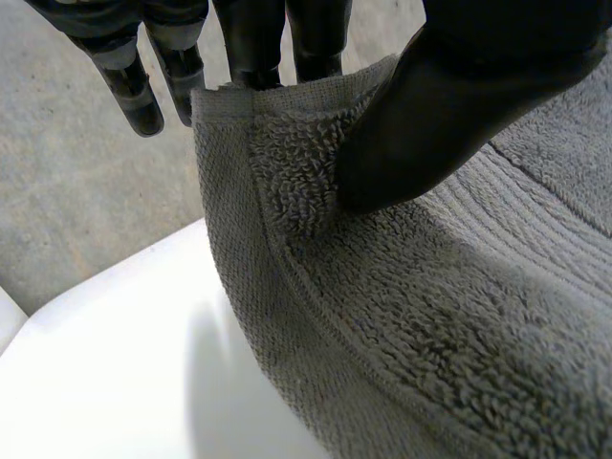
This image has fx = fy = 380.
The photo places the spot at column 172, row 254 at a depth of 44.4 cm.
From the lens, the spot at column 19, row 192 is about 45.9 cm away.
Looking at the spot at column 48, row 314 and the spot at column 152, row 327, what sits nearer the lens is the spot at column 152, row 327.
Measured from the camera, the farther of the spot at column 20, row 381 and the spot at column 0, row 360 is the spot at column 0, row 360.
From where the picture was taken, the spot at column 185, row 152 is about 51.3 cm away.
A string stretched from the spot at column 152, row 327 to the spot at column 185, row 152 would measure 28.6 cm.
